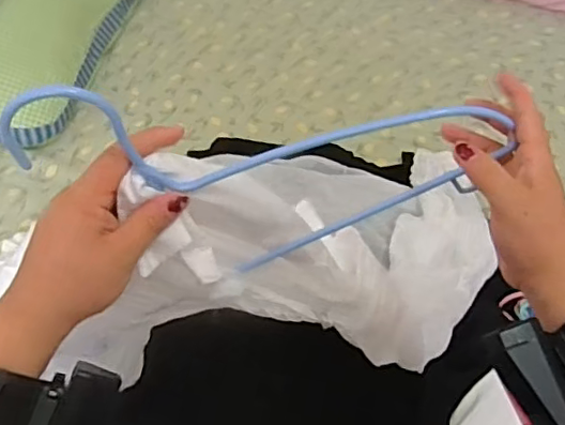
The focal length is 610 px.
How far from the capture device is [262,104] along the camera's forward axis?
47.57 inches

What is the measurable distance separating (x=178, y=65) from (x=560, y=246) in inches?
41.12

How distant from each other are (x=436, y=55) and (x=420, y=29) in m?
0.090

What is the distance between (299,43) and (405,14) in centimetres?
27.9

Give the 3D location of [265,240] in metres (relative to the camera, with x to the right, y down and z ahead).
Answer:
(-0.012, 0.021, 0.502)

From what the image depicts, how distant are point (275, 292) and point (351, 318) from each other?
0.369 ft

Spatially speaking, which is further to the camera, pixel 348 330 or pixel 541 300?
pixel 348 330

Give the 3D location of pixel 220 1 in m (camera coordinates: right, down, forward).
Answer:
(-0.141, -0.497, 1.430)

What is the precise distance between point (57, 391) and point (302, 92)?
0.914 metres

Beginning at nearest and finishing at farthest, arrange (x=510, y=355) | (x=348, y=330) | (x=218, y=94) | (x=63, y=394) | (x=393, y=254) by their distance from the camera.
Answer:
1. (x=510, y=355)
2. (x=63, y=394)
3. (x=348, y=330)
4. (x=393, y=254)
5. (x=218, y=94)

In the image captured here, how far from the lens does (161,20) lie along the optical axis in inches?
54.03

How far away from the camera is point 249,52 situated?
1.300 m

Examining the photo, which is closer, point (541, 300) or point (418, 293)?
point (541, 300)

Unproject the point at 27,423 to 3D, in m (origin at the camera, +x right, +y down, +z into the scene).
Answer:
(-0.144, 0.120, 0.382)

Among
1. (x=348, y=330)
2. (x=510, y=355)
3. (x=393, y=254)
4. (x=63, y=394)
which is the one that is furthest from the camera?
(x=393, y=254)

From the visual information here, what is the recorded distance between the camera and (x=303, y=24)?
134.7 cm

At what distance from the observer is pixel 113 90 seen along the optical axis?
1.268 meters

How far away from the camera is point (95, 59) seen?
4.099 feet

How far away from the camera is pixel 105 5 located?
1369mm

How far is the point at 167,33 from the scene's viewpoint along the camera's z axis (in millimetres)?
1346

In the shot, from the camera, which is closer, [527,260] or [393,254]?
[527,260]

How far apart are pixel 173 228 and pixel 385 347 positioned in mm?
294

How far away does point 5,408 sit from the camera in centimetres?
36.3
